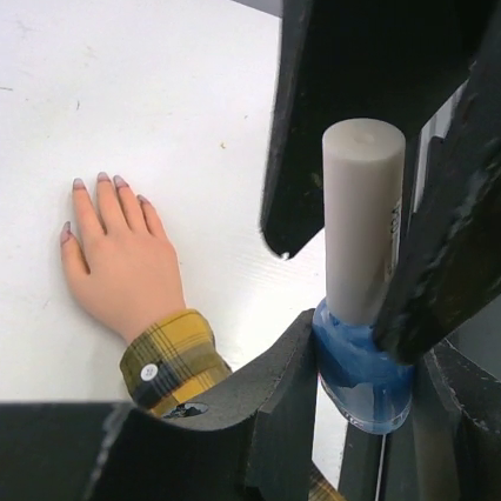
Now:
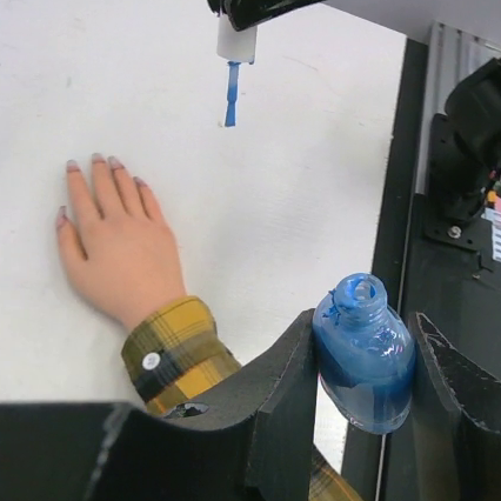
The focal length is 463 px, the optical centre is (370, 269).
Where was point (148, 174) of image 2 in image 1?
[152, 193]
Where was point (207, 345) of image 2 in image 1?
[205, 357]
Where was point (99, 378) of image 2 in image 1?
[97, 389]
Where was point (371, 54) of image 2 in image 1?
hidden
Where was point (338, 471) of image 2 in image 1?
[335, 486]
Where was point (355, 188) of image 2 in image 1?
hidden
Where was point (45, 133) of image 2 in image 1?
[53, 153]
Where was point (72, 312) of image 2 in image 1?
[72, 325]
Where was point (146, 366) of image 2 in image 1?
[144, 377]
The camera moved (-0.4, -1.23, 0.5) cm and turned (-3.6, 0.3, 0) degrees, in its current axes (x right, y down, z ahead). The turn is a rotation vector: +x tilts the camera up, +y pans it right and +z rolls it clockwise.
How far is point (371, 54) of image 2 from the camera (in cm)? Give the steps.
Match in image 1: hidden, so can't triangulate
Estimated depth ~ 63.0 cm
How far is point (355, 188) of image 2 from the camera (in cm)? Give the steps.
Match in image 1: hidden, so can't triangulate
Estimated depth ~ 51.5 cm
